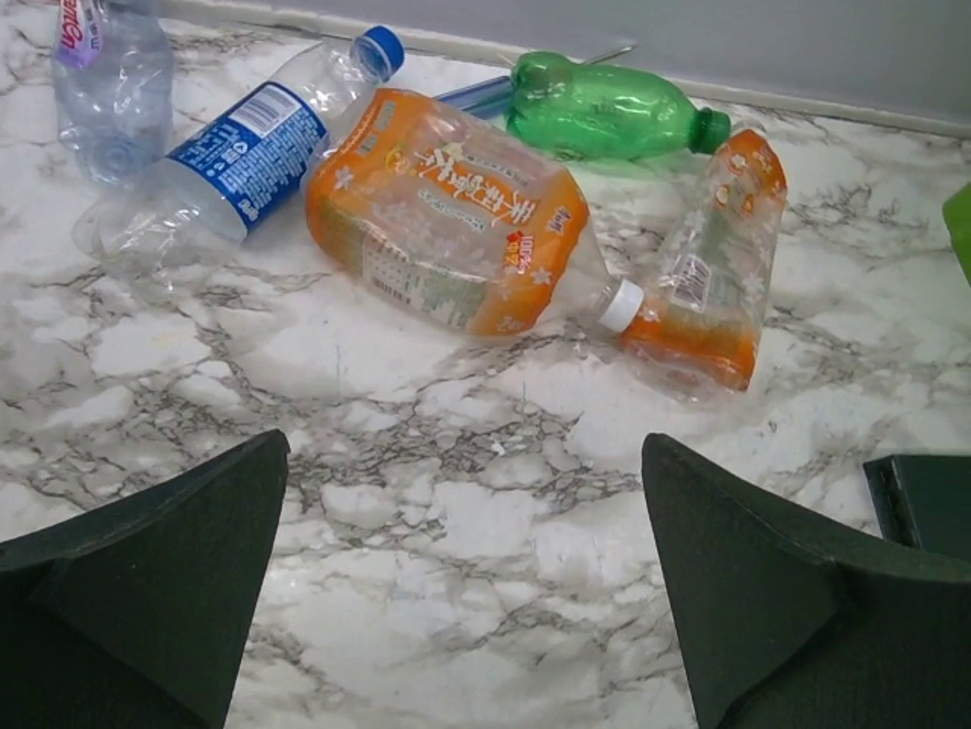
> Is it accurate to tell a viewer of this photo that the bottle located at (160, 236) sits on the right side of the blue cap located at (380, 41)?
no
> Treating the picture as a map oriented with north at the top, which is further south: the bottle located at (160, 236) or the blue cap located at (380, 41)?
the bottle
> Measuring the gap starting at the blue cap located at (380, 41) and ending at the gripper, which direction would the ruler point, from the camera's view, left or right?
right
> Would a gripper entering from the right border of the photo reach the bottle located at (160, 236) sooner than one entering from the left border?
no
